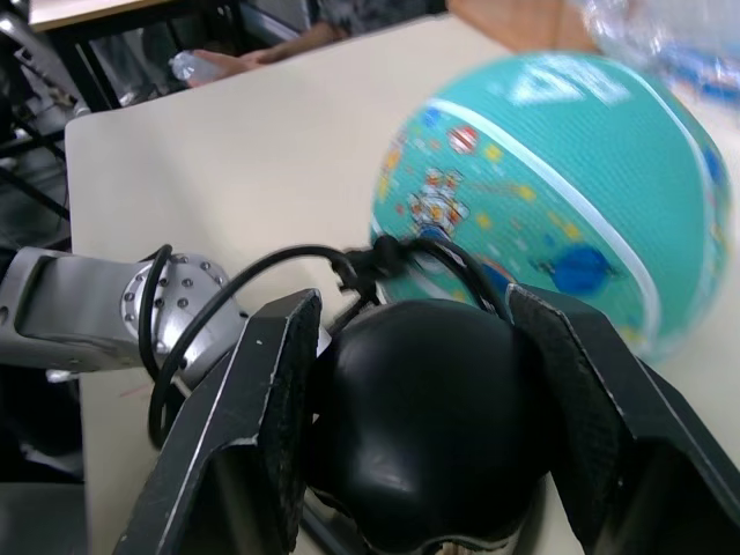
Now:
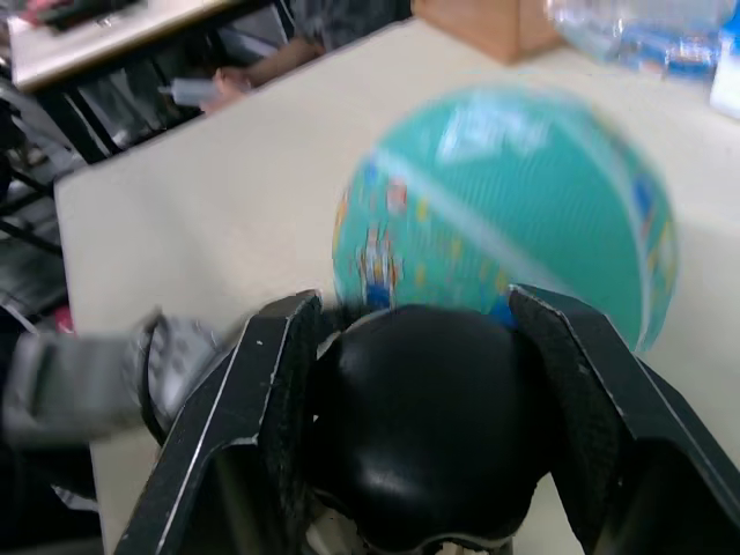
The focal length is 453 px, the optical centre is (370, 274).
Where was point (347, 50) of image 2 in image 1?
[377, 33]
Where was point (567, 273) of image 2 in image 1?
[636, 236]
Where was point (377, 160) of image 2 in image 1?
[436, 107]
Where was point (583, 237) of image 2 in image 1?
[657, 201]
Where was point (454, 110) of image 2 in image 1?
[525, 66]
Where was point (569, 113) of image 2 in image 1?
[649, 80]
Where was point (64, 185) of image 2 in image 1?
[71, 125]
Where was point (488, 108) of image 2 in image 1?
[565, 65]
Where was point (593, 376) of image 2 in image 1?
on the gripper
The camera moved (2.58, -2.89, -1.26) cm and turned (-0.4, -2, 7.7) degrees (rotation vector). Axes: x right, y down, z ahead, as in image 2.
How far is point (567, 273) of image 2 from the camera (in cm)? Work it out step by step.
In image 1: (636, 236)
Lens distortion: small
Without the rotation = (636, 236) rotated by (0.4, 2, -7.7) degrees = (650, 195)
Shift in x = 650 − 567 = 83 px
Pixels from centre = 650 − 370 = 280 px
Depth = (focal length × move right − pixels from centre × move ahead) ÷ shift = (453 × 2.58 − 280 × (-1.26)) ÷ 83 = (1168.74 − (-352.8)) ÷ 83 = 1521.54 ÷ 83 = 18.3 cm
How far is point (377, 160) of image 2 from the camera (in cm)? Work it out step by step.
In image 1: (436, 107)
Lens distortion: small
Without the rotation = (436, 107) rotated by (0.4, 2, -7.7) degrees = (429, 94)
Shift in y = 94 − 160 = -66 px
Pixels from centre = 94 − 274 = -180 px
Depth = (focal length × move down − pixels from centre × move ahead) ÷ shift = (453 × (-2.89) − (-180) × (-1.26)) ÷ (-66) = (-1309.17 − 226.8) ÷ (-66) = -1535.97 ÷ (-66) = 23.3 cm
